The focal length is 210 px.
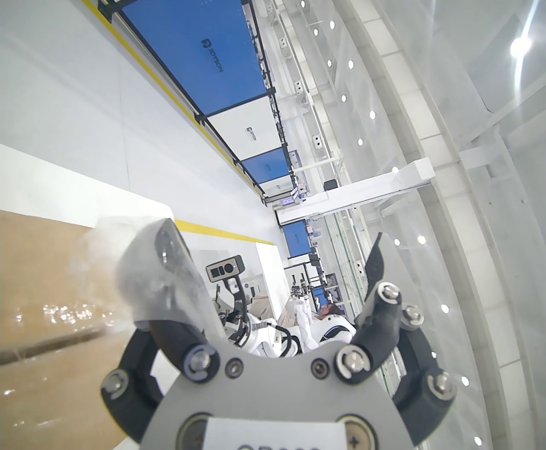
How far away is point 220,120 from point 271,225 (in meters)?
3.55

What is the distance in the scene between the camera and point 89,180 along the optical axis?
409 millimetres

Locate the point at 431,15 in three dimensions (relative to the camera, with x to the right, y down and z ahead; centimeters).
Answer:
(283.7, -391.8, 333.1)

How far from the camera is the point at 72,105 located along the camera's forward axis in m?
1.05

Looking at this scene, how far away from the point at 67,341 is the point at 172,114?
2.53 metres

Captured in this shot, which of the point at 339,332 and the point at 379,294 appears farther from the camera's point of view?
the point at 339,332

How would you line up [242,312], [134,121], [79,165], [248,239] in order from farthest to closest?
[248,239] → [134,121] → [79,165] → [242,312]

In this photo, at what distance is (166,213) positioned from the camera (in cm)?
63.9

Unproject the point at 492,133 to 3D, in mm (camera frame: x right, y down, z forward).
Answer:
(3724, -1591, 3228)

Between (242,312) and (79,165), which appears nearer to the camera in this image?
(242,312)

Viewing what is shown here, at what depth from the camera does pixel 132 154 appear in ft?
4.73

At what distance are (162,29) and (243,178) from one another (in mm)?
2820

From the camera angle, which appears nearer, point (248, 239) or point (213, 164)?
point (213, 164)

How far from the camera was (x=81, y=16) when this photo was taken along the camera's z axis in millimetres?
1174

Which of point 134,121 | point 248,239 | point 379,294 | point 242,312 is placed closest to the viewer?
point 379,294

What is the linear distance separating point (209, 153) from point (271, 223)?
11.307 ft

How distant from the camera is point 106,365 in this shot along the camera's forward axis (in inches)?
8.12

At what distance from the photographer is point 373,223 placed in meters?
6.85

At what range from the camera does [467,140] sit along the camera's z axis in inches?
143.00

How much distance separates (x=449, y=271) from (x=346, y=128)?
489.2cm

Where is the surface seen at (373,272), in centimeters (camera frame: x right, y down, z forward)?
(4.6, 2.4, 10.0)

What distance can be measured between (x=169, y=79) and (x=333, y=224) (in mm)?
6260

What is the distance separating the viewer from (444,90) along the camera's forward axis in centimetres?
370.8
